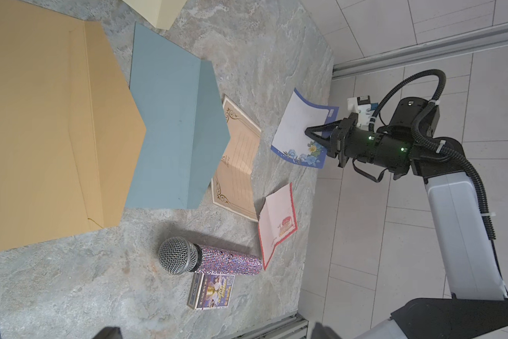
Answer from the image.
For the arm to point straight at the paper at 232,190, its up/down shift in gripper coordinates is 11.6 cm down.
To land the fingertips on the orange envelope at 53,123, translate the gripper 17.1 cm left, 2.6 cm up and 20.6 cm forward.
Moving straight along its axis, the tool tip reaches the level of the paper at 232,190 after 33.9 cm.
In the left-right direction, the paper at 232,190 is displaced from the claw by 2.6 cm right.
